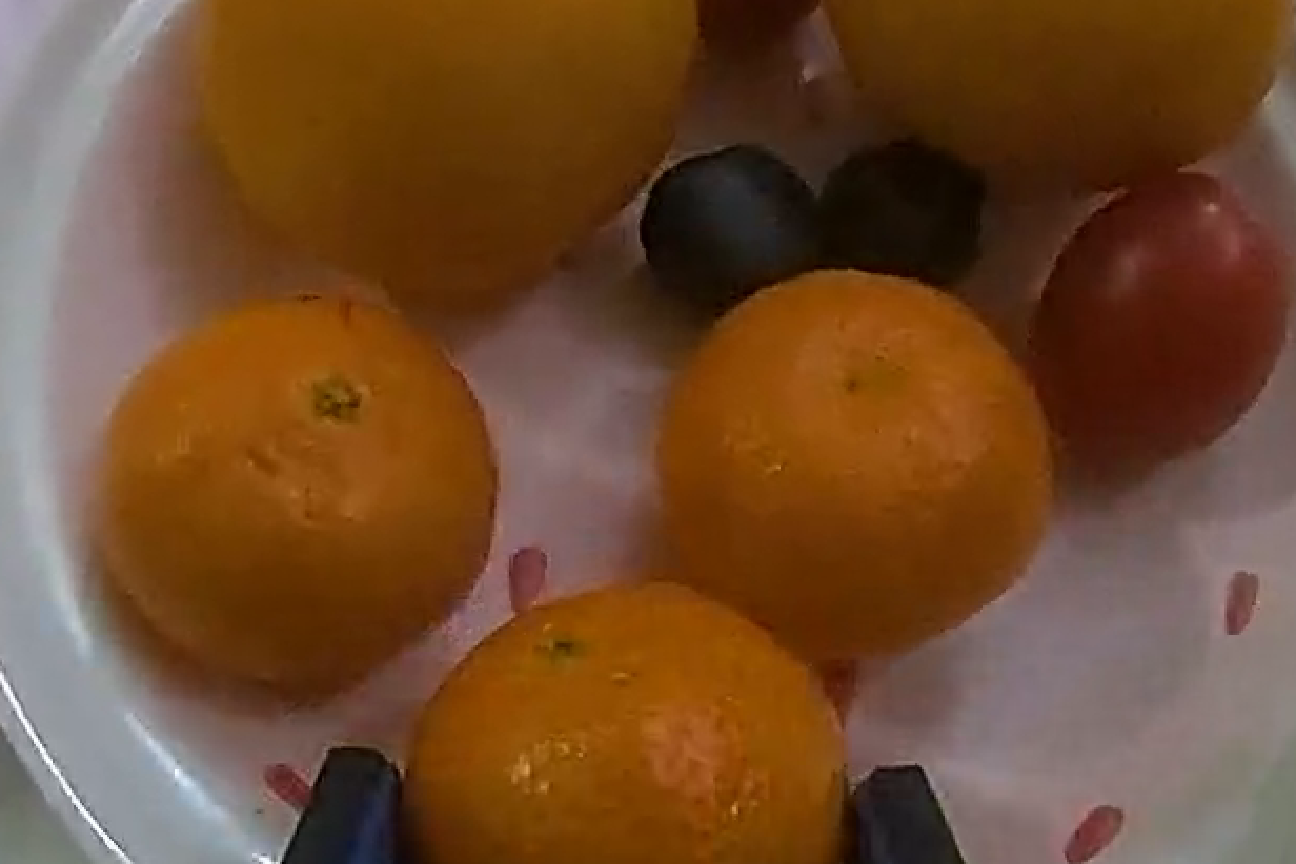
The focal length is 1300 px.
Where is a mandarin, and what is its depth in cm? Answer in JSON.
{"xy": [301, 463], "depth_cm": 12.5}
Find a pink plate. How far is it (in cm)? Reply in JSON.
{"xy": [1166, 730], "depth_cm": 14.8}
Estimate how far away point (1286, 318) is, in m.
0.153
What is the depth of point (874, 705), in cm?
15.7
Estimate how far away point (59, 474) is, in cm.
14.3
